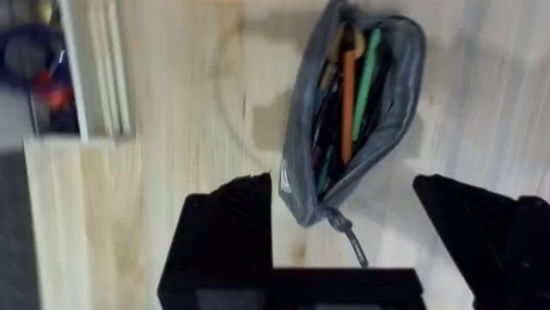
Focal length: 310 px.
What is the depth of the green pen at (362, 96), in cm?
29.9
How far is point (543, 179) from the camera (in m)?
0.34
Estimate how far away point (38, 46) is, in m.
0.36
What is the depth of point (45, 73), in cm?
36.6
